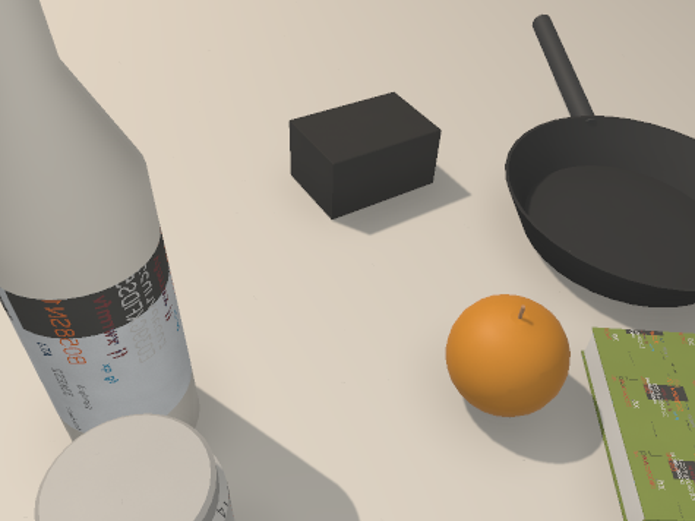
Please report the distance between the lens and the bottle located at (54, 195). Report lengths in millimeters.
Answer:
about 256mm
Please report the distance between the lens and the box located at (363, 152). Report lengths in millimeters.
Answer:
about 530mm
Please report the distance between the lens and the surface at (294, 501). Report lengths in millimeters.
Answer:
about 377mm
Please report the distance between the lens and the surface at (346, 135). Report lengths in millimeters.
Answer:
about 548mm
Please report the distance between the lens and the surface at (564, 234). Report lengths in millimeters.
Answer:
about 551mm
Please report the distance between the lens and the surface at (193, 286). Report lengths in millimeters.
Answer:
about 498mm
